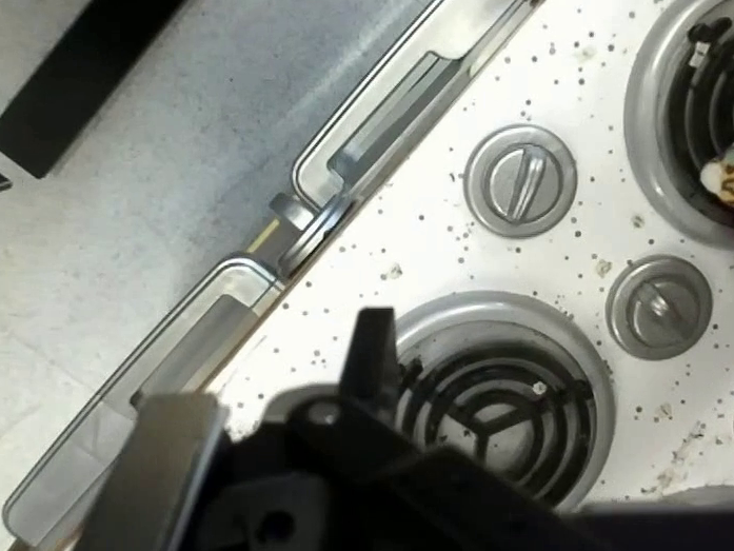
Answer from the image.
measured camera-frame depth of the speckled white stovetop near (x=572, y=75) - 34 cm
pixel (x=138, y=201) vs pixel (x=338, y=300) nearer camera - Pixel (x=338, y=300)
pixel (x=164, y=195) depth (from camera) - 91 cm
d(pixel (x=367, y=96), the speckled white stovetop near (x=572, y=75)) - 14 cm
